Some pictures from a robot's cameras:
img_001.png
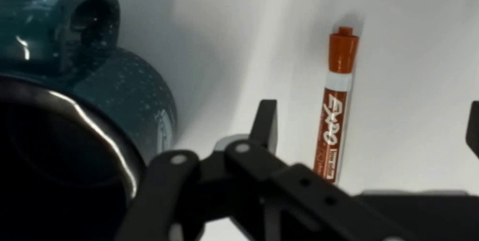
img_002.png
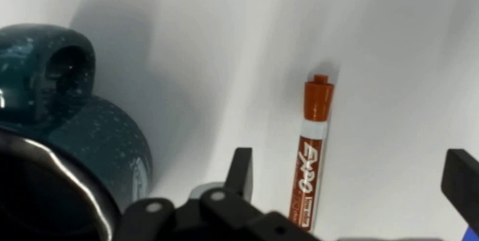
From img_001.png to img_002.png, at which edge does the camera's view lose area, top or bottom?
Bottom.
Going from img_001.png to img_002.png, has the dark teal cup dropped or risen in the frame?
Dropped.
